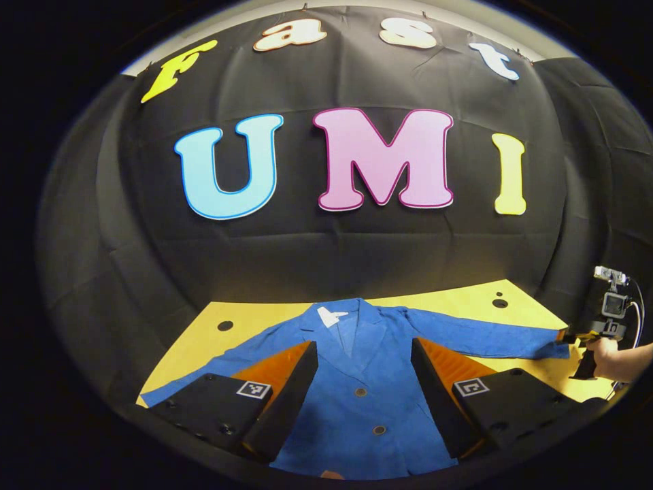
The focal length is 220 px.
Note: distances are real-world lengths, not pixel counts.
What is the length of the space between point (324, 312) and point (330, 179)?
379 millimetres

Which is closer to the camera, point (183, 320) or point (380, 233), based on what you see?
point (380, 233)

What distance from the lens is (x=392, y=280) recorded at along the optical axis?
1.875 feet

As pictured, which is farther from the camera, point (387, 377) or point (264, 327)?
point (264, 327)

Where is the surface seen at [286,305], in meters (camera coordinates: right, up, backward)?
(-0.125, -0.204, -0.622)

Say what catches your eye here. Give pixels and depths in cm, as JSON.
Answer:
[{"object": "white collar label", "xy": [332, 316], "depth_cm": 52.3}, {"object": "jacket", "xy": [361, 381], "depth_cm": 29.8}]

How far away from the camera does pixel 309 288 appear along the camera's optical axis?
59.4 cm

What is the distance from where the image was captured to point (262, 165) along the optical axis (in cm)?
49.4

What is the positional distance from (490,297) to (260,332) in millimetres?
639

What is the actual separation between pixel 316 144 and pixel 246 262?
0.392m

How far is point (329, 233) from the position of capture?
533mm

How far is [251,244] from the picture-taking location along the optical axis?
555 millimetres

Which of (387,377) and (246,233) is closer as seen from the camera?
(387,377)

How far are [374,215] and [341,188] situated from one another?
110mm

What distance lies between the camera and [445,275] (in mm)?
560

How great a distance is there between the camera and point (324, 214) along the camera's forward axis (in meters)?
0.518

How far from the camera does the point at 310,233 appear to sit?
53.5 cm

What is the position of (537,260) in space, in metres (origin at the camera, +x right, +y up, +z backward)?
(0.705, -0.058, -0.473)
